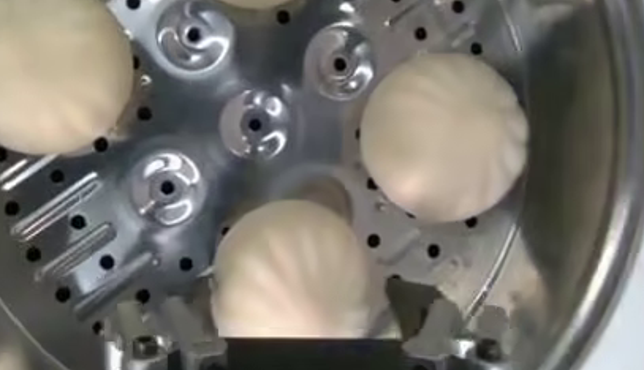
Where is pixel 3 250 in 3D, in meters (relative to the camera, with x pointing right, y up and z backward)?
(-0.142, -0.029, -0.222)

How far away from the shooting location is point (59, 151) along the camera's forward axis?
0.209m

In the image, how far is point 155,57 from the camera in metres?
0.237

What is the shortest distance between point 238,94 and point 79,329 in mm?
130

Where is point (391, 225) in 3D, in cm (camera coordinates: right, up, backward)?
(3.3, -1.9, -26.0)

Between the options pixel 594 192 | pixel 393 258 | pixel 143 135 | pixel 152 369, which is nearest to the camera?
pixel 152 369

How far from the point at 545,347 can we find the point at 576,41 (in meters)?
0.118

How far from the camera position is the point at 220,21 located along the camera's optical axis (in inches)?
9.50

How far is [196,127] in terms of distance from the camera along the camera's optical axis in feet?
0.789

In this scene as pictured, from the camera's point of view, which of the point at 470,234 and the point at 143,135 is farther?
the point at 470,234

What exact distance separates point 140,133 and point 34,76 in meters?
0.055

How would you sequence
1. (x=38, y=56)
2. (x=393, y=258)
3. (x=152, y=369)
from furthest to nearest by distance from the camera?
1. (x=393, y=258)
2. (x=38, y=56)
3. (x=152, y=369)

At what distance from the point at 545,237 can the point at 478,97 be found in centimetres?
6.9

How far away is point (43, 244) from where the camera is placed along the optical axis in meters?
0.227

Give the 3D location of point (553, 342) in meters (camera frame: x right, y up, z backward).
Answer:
(0.083, -0.057, -0.200)

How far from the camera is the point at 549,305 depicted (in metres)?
0.211

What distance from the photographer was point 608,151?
20.6cm

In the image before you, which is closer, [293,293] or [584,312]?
[584,312]

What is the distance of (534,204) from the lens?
24.6 cm

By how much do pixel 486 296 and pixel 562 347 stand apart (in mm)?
69

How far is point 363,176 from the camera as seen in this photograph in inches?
10.05

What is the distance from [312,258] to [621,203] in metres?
0.123

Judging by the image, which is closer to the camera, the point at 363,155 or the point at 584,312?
the point at 584,312
